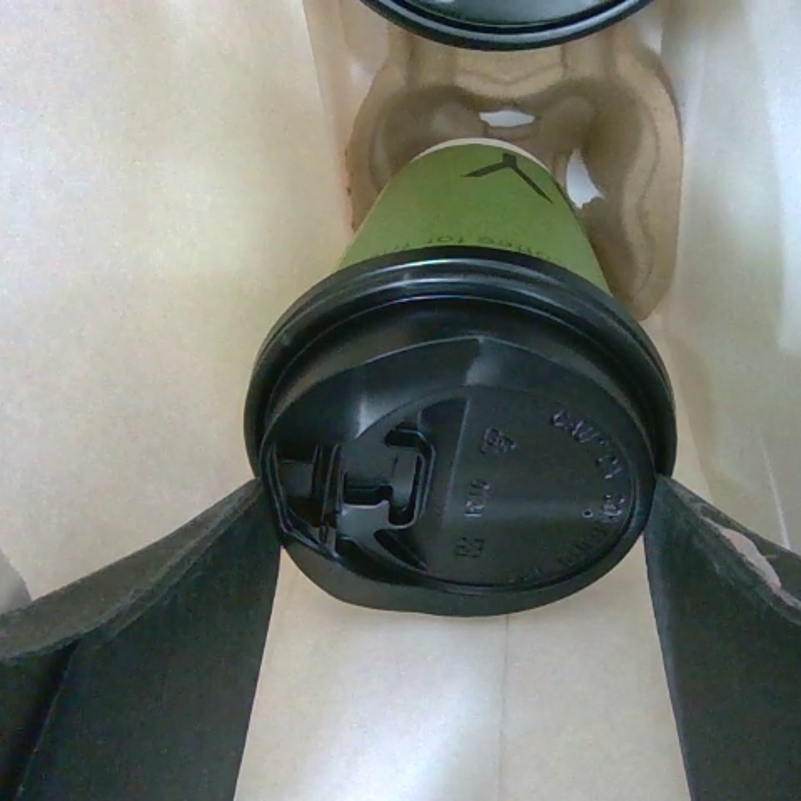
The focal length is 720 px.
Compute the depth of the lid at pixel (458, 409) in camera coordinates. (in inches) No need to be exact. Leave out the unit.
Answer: 5
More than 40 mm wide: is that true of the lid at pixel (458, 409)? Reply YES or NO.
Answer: YES
